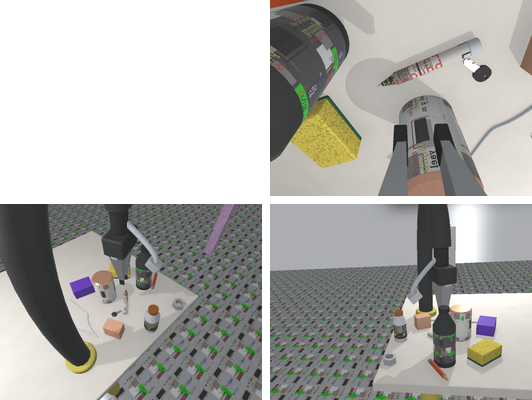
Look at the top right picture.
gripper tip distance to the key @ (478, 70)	12.1 cm
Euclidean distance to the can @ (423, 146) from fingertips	4.1 cm
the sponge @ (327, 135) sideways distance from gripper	10.1 cm to the left
